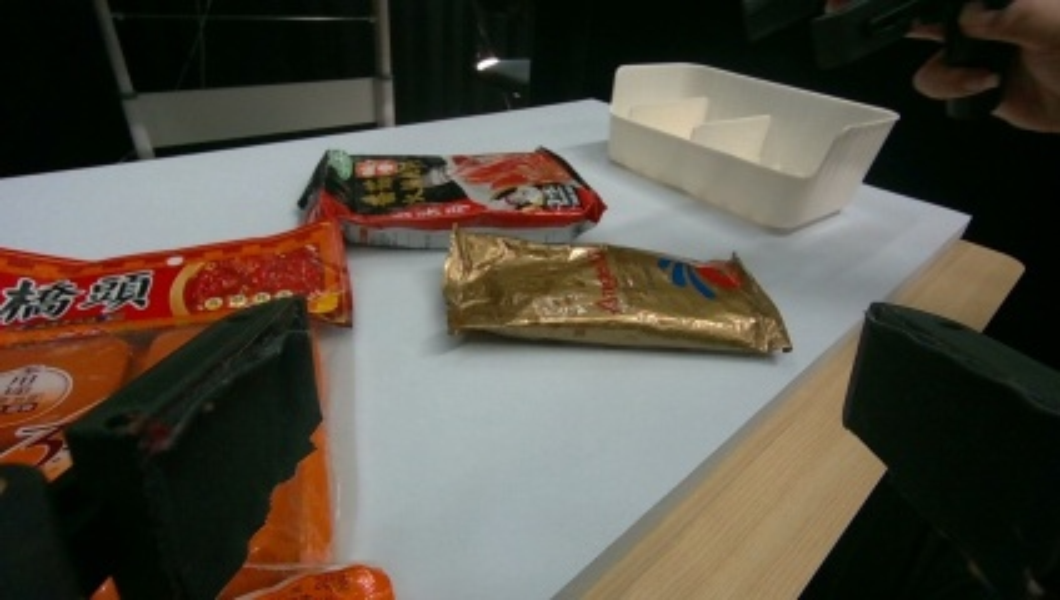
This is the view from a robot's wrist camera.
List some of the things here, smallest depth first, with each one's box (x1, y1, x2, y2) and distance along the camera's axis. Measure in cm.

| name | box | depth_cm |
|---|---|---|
| orange food package | [0, 222, 352, 598] | 24.8 |
| gold snack package | [442, 230, 792, 355] | 30.2 |
| white plastic tray | [608, 62, 898, 230] | 55.3 |

